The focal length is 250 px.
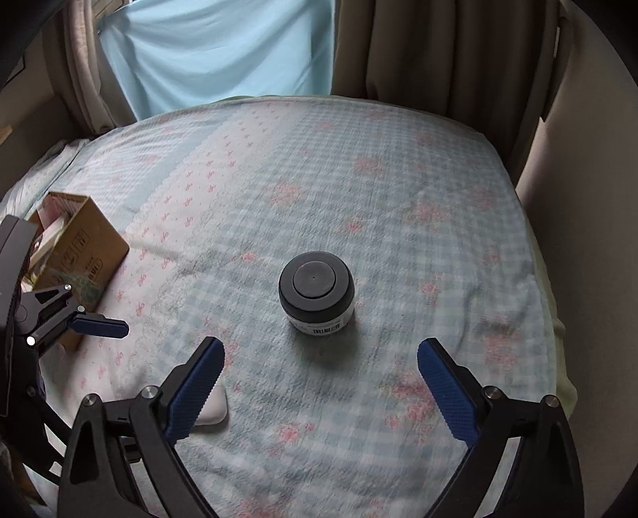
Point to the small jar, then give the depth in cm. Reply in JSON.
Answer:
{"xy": [316, 297], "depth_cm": 15.5}

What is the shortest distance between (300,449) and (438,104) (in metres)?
0.73

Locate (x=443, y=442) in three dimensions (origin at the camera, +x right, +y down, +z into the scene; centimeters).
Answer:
(9.4, 13.2, 13.0)

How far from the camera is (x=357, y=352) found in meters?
0.18

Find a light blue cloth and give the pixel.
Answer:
[223,51]

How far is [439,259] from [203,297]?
0.23 metres

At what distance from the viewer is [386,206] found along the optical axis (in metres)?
0.26

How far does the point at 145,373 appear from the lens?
170 millimetres

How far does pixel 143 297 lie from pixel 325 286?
0.20m

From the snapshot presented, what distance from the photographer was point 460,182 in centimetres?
28.2

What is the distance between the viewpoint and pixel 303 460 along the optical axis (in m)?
0.13

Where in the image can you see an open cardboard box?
(85, 243)

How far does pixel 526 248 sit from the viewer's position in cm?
21.6

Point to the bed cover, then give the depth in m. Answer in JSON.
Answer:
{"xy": [399, 179], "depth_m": 0.284}

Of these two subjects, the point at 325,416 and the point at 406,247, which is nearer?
the point at 325,416

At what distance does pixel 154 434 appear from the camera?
4.4 centimetres

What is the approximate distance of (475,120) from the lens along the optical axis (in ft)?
1.49

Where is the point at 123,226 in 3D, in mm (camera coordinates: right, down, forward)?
(-293, -59, 279)

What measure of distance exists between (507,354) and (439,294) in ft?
0.30

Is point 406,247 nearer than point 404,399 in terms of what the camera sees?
No

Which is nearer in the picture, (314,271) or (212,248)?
(314,271)
